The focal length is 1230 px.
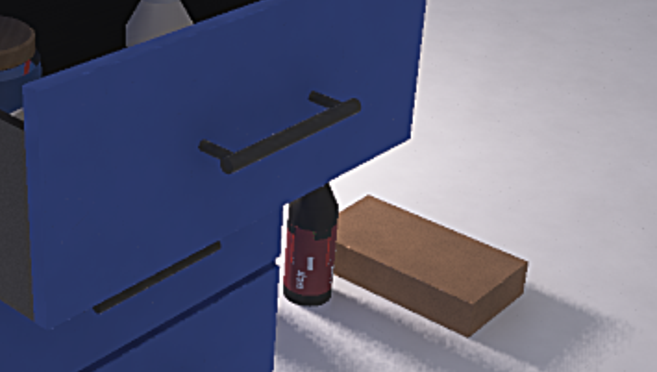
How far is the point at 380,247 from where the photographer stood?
4.621 feet

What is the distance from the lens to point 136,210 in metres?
0.749

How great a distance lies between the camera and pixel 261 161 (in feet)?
2.745

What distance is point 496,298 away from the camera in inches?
53.84

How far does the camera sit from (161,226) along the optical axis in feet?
2.544
